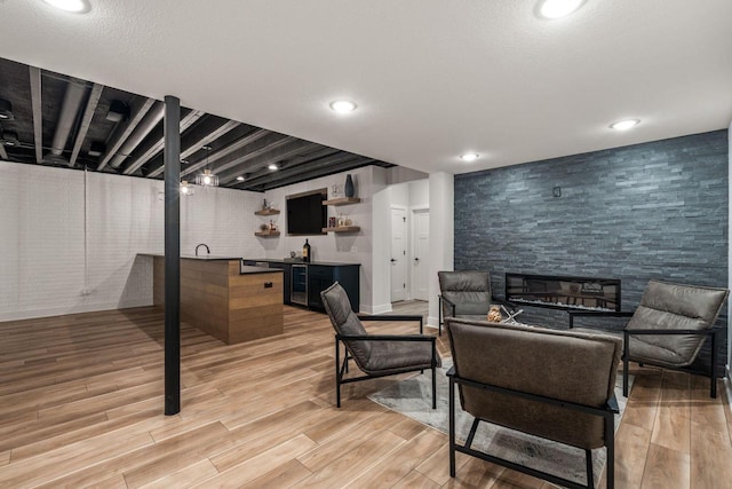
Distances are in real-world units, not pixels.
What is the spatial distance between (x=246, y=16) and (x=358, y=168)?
4.75 m

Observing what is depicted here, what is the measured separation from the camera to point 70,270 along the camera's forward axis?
6.13 meters

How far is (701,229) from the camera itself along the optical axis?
339cm

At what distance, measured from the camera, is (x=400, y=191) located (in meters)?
7.66

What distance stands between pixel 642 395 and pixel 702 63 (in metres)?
2.57

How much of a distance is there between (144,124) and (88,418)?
10.5 feet

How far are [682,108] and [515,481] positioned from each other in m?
3.14

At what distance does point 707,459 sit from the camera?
6.64 ft

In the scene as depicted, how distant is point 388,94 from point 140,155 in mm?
4948

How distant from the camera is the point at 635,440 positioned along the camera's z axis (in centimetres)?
223

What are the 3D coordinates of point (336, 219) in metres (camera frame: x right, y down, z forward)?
(-0.58, -0.50, 6.71)

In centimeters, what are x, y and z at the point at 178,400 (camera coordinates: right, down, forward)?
(-144, 119, 258)

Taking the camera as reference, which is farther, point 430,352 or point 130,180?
point 130,180

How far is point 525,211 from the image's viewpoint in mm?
4605

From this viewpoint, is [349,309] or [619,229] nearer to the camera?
[349,309]

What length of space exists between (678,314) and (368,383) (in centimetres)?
296

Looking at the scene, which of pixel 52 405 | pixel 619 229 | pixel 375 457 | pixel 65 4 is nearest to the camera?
pixel 65 4

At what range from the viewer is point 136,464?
1970 mm

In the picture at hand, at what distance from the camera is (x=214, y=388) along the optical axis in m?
2.99

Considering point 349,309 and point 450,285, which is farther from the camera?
point 450,285

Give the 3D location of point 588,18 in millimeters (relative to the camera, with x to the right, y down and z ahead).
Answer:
(1088, -1102, 1644)

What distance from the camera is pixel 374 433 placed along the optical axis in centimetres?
230

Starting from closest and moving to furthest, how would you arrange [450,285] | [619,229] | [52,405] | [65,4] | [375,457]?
[65,4] → [375,457] → [52,405] → [619,229] → [450,285]
